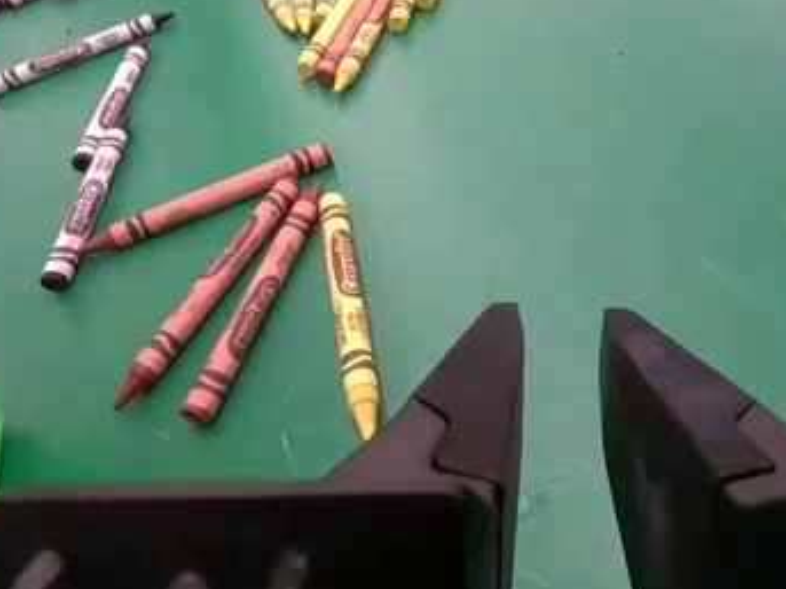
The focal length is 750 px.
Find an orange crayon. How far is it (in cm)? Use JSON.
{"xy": [163, 349], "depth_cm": 22.3}
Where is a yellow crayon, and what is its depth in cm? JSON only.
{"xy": [347, 292], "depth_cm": 23.0}
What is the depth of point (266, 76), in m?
0.34
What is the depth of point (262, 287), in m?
0.23
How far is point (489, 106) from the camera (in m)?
0.30
